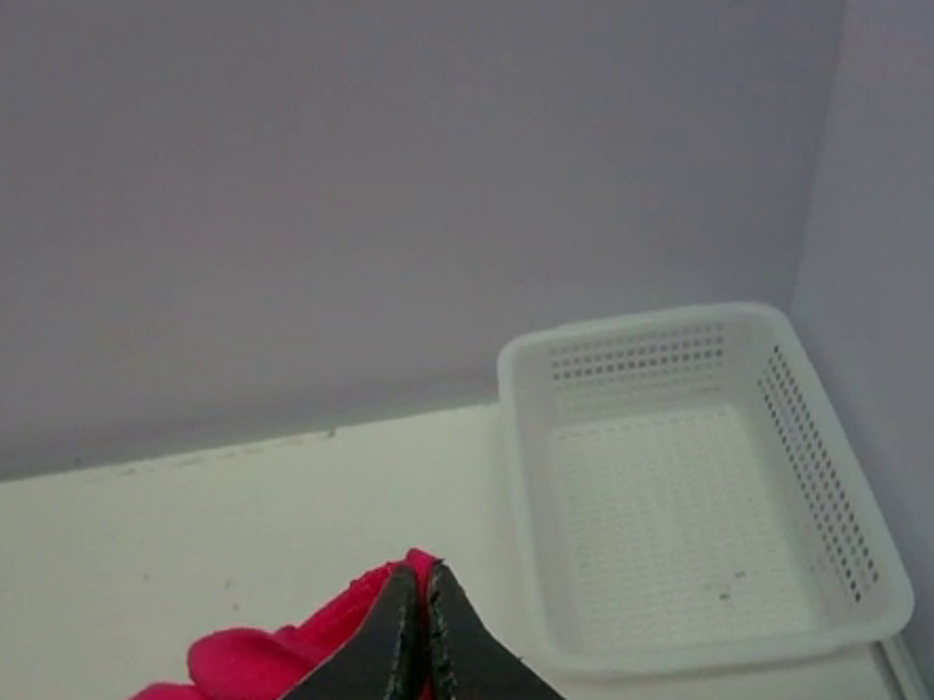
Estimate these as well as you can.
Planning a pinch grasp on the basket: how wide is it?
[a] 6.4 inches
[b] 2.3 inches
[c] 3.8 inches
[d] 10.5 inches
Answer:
d
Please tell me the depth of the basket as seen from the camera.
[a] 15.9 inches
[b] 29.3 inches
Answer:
b
